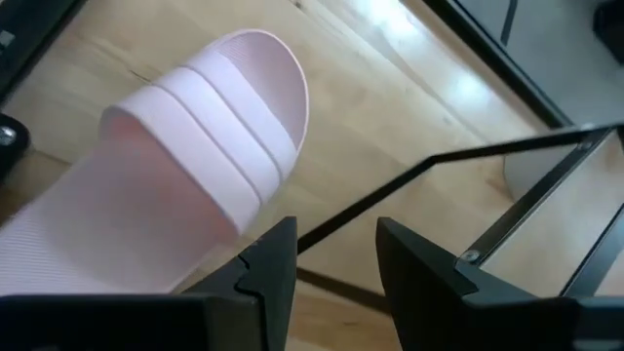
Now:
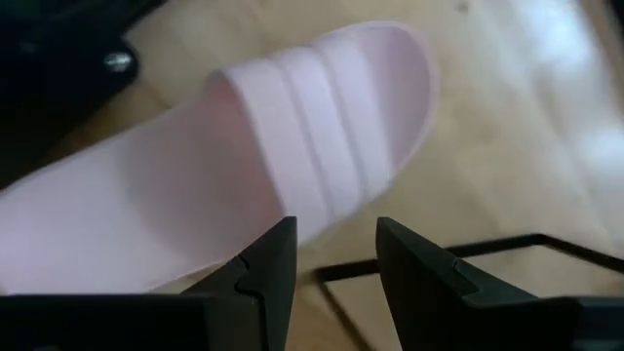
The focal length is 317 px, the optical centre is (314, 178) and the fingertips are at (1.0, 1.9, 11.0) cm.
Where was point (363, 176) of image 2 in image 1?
[276, 163]
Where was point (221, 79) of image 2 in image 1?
[118, 112]
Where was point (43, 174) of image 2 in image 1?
out of view
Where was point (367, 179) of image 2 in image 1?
[278, 163]
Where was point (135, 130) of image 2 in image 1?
[51, 189]
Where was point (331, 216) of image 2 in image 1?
[260, 202]
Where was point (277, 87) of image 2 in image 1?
[174, 106]
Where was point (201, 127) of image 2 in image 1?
[113, 165]
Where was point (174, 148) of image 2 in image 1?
[94, 193]
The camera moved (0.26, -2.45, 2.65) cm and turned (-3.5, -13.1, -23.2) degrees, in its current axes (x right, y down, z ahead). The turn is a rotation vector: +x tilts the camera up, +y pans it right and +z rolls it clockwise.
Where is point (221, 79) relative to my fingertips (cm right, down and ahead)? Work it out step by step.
Match in image 1: (118, 112)
Lens distortion: small
Without the rotation = (118, 112) rotated by (3.5, 13.1, 23.2) degrees = (243, 46)
Shift in y = 46 − 79 = -33 px
Pixels from centre = 46 − 178 = -132 px
Depth = (focal length × move down − pixels from centre × move ahead) ÷ shift = (317 × (-2.45) − (-132) × 2.65) ÷ (-33) = (-776.65 − (-349.8)) ÷ (-33) = -426.85 ÷ (-33) = 12.9 cm
Right of the camera = (x − centre x) × depth ÷ focal length = (221 − 314) × 12.9 ÷ 317 = -3.8 cm
Down from the camera = (y − centre y) × depth ÷ focal length = (79 − 178) × 12.9 ÷ 317 = -4.0 cm
Offset = (right, down, depth) − fingertips = (-3.8, -4.0, 12.9) − (1.0, 1.9, 11.0) = (-4.8, -5.9, 1.9) cm
Would closing now pinch that exact spot? no
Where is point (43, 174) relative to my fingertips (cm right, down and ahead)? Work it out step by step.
Match in image 1: out of view, so can't triangulate
Depth by eye ≈ 14.2 cm
Right of the camera ≈ -12.3 cm
Down from the camera ≈ -0.2 cm
Offset = (right, down, depth) − fingertips = (-12.3, -0.2, 14.2) − (1.0, 1.9, 11.0) = (-13.3, -2.1, 3.2) cm
Would closing now pinch that exact spot? no
